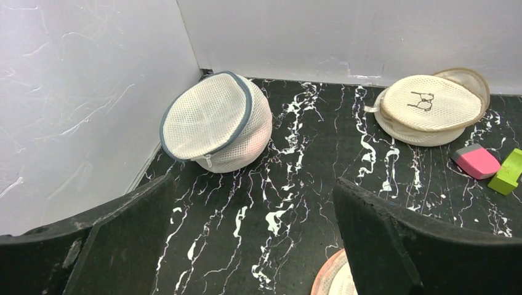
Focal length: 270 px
Relative to the fingertips, the closer of the pink block at pixel 477,161 and the grey-rimmed domed pouch at pixel 215,123 is the grey-rimmed domed pouch.
